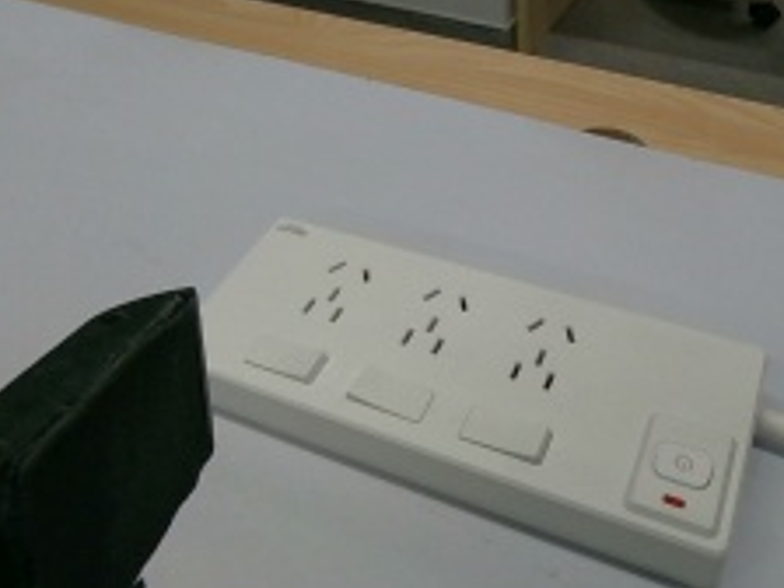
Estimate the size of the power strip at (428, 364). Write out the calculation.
True size: about 20.9 cm
Endpoints: (218, 290), (743, 475)
Size in pixels = sqrt((743 - 218)^2 + (475 - 290)^2) = 557 px
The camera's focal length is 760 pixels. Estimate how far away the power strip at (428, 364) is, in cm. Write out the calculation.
Distance = focal length * true size / size in pixels = 760 * 20.9 / 557 = 28.5 cm
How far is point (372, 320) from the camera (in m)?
0.29
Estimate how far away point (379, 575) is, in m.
0.25
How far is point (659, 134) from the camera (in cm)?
44.9
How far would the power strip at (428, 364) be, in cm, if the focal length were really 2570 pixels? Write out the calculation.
Distance = focal length * true size / size in pixels = 2570 * 20.9 / 557 = 96.4 cm
